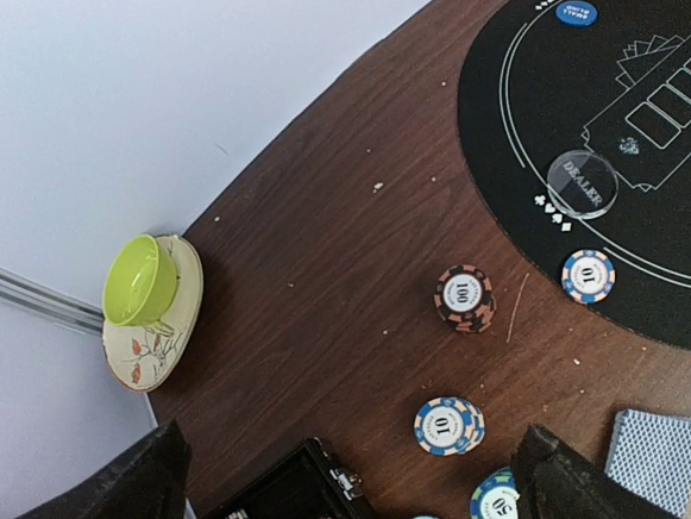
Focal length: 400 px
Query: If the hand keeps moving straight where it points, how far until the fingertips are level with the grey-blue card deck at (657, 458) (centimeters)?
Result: About 4.3 cm
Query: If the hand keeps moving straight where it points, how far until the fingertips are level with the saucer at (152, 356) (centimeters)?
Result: About 26.7 cm
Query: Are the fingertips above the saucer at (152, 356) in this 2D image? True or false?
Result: False
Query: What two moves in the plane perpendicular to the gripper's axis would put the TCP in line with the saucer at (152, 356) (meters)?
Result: 0.232 m left; 0.207 m down
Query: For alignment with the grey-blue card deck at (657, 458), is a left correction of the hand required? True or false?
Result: False
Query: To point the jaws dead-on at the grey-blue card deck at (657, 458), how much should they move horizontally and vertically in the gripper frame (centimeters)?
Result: 19.4 cm right; 10.7 cm down
